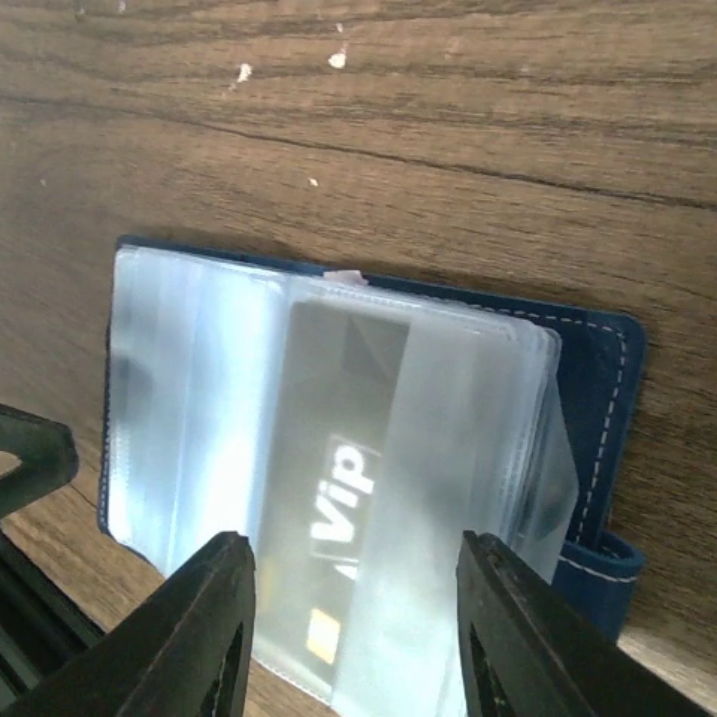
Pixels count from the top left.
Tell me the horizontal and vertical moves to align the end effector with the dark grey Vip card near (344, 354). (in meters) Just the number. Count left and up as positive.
0.003, 0.016
